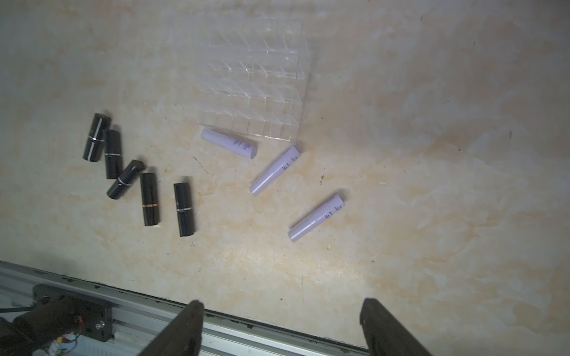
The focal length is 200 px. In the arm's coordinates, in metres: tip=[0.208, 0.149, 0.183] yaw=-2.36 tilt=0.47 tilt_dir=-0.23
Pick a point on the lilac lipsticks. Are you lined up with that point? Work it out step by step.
Lilac lipsticks: pixel (316, 217)
Spot straight below the gripper: (317, 223)
Offset right in the image ≈ -0.001 m
Offset up in the image ≈ 0.007 m
Image right, in the arm's axes = (cos(yaw), sin(yaw)) = (cos(-2.36), sin(-2.36)) = (-0.710, -0.704)
Image up, in the arm's axes = (-sin(yaw), cos(yaw)) = (0.704, -0.710)
Move = offset right × image right + offset up × image up = -0.001 × (-0.710, -0.704) + 0.007 × (0.704, -0.710) = (0.006, -0.004) m
Target = tip + move = (0.208, 0.149) + (0.006, -0.004) = (0.214, 0.145) m
Distance to move = √(0.006² + (-0.004)²) = 0.007 m
Lined up (within 0.02 m)? 0.007 < 0.02, so yes
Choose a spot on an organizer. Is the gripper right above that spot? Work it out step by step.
Organizer: pixel (253, 77)
Spot straight below the gripper: (317, 223)
Offset right in the image ≈ -0.089 m
Offset up in the image ≈ 0.179 m
Image right, in the arm's axes = (cos(yaw), sin(yaw)) = (cos(-2.36), sin(-2.36)) = (-0.710, -0.704)
Image up, in the arm's axes = (-sin(yaw), cos(yaw)) = (0.704, -0.710)
Move = offset right × image right + offset up × image up = -0.089 × (-0.710, -0.704) + 0.179 × (0.704, -0.710) = (0.189, -0.064) m
Target = tip + move = (0.208, 0.149) + (0.189, -0.064) = (0.397, 0.085) m
Distance to move = √(0.189² + (-0.064)²) = 0.200 m
Lined up (within 0.02 m)? 0.200 ≥ 0.02, so no
